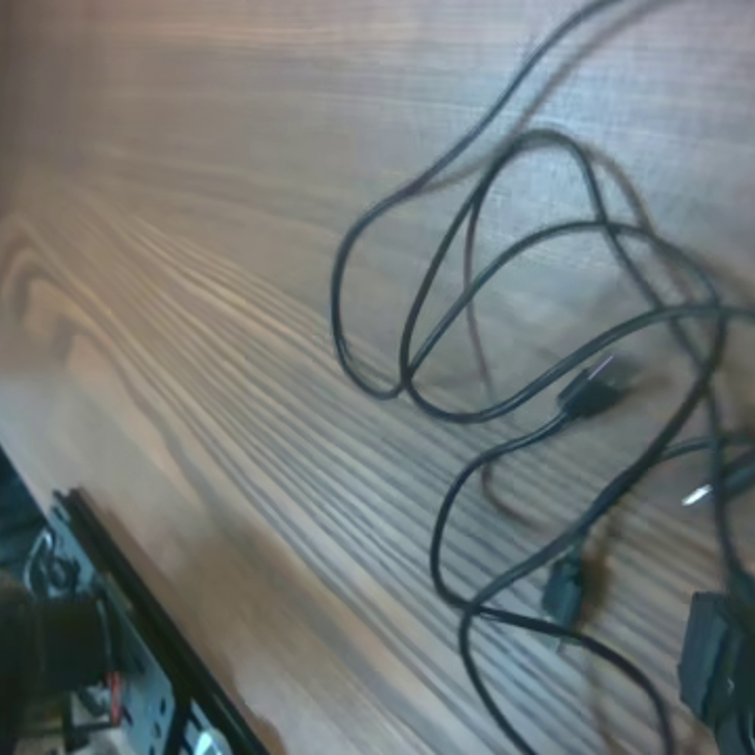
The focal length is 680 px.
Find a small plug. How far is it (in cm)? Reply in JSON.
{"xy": [596, 389], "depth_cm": 23.1}
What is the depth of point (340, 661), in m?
0.32
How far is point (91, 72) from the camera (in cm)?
57.2
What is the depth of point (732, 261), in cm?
20.2
